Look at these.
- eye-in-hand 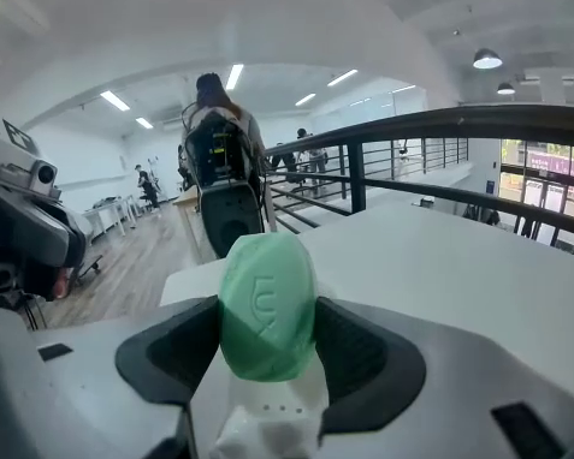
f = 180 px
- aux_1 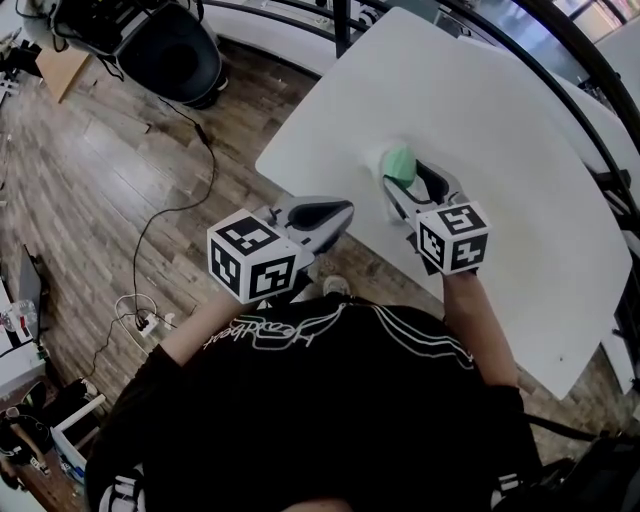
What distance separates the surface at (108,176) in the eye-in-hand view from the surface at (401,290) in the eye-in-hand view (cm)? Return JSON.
{"answer_cm": 712.4}
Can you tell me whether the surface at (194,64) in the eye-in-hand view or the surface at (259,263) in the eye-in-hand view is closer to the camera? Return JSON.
{"answer": "surface at (259,263) in the eye-in-hand view"}
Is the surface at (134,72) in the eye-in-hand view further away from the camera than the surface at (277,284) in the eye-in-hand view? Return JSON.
{"answer": true}
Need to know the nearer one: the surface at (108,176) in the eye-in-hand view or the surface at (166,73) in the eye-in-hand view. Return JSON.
{"answer": "surface at (166,73) in the eye-in-hand view"}
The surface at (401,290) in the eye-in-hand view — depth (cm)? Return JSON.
{"answer_cm": 21.5}
